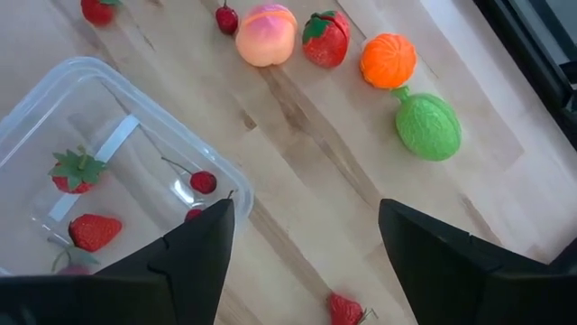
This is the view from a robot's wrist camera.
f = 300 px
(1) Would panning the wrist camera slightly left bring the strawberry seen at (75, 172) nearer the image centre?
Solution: yes
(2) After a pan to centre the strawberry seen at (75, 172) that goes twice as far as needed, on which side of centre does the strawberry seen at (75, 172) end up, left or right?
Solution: right
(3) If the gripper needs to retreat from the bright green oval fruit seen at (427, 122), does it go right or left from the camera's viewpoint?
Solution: left
